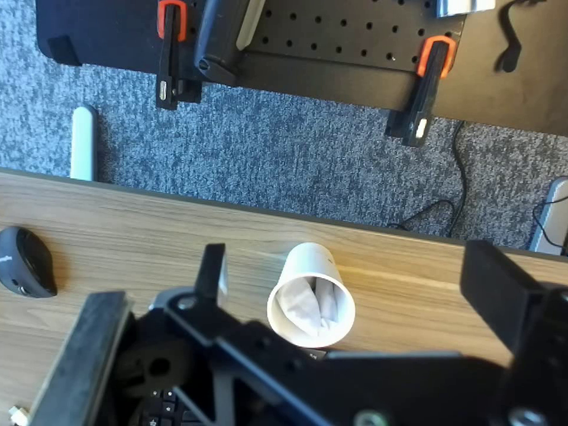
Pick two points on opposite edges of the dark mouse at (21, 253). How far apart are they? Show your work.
Physical span ≈ 9.2 cm
Edge pixels: (17, 227), (28, 296)
Span in pixels = √((28 − 17)² + (296 − 227)²) = 70 px
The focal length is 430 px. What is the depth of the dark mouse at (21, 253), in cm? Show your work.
Distance from the camera = focal length × physical span ÷ span in pixels = 430 × 9.2 ÷ 70 = 56.5 cm
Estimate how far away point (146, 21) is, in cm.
46.3
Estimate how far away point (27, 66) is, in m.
1.247
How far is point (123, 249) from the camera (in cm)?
56.9
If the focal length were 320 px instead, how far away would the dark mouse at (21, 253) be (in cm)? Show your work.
Distance from the camera = focal length × physical span ÷ span in pixels = 320 × 9.2 ÷ 70 = 42.1 cm
